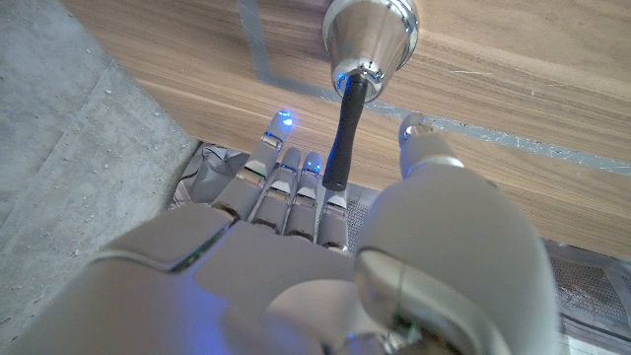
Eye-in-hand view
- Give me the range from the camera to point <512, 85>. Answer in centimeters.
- 18.4 centimeters.
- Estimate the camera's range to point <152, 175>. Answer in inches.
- 16.9 inches.
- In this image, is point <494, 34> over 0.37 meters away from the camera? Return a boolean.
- False
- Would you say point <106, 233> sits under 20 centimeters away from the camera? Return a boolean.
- False
